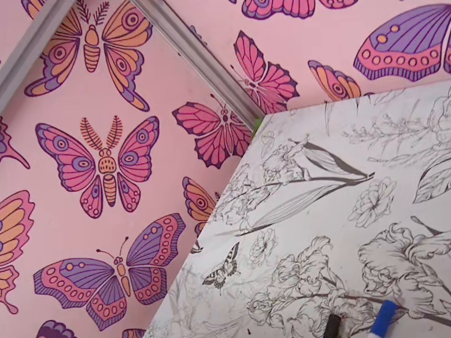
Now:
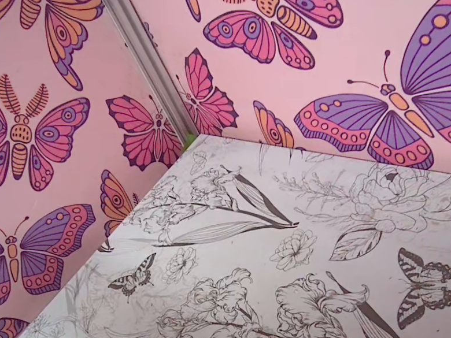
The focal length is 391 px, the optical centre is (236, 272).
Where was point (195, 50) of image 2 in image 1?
[239, 33]
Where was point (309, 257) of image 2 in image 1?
[390, 206]
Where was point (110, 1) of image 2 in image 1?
[156, 19]
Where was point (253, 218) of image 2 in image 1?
[326, 182]
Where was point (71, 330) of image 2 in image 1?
[177, 329]
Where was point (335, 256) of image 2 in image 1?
[419, 197]
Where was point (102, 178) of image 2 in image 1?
[183, 186]
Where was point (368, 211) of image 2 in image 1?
out of view
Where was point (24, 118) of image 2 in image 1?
[106, 150]
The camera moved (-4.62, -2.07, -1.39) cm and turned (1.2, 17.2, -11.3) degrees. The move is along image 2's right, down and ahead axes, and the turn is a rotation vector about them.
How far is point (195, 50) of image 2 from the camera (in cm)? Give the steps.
Same point in image 1: (239, 33)
Lens distortion: small, but non-square pixels can throw off triangulation
Depth by eye ≈ 65.4 cm
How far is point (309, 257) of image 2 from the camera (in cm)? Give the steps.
Same point in image 1: (390, 206)
Lens distortion: small
Corrected for the turn = (390, 206) rotated by (-1.2, -17.2, 11.3) degrees = (274, 237)
Shift in x = 274 - 309 = -35 px
Pixels from centre = 274 - 236 = 38 px
Depth = (focal length · move right - pixels from centre · move ahead) / shift = (391 · (-4.62) - 38 · (-1.39)) / (-35) = (-1806.42 - (-52.82)) / (-35) = -1753.6 / (-35) = 50.1 cm
